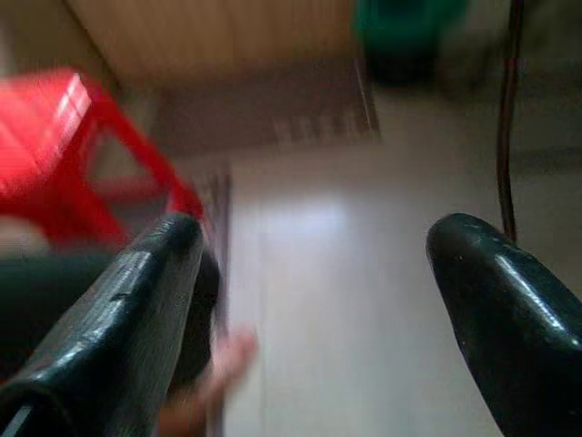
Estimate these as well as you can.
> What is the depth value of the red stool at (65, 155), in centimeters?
Close to 53.5 centimeters.
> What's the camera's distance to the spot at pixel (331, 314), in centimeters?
Somewhere near 80.8 centimeters.
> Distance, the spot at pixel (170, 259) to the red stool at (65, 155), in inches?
Just about 22.2 inches.
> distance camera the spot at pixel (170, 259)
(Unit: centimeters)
I'd say 7.7 centimeters.
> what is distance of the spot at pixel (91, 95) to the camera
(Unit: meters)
It's 0.604 meters away.
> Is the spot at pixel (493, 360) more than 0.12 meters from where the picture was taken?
no
